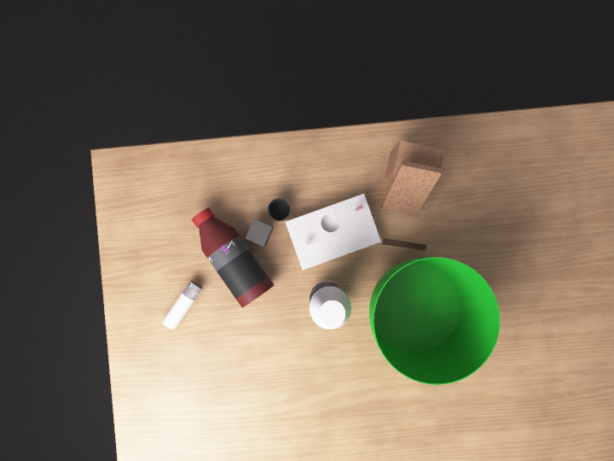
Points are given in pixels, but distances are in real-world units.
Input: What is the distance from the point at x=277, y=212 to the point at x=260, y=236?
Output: Roughly 5 cm
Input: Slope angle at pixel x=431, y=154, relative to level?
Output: Roughly 0°
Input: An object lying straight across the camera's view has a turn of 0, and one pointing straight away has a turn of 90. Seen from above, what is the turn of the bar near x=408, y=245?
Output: Roughly 8°
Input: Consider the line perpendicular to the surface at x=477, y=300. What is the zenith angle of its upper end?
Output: Roughly 84°
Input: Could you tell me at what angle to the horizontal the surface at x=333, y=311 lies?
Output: Roughly 0°
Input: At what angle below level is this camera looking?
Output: Roughly 89°
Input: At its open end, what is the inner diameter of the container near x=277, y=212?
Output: Roughly 3 cm
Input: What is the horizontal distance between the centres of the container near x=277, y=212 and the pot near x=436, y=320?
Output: Roughly 24 cm
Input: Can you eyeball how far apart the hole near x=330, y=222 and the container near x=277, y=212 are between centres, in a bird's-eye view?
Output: Roughly 7 cm
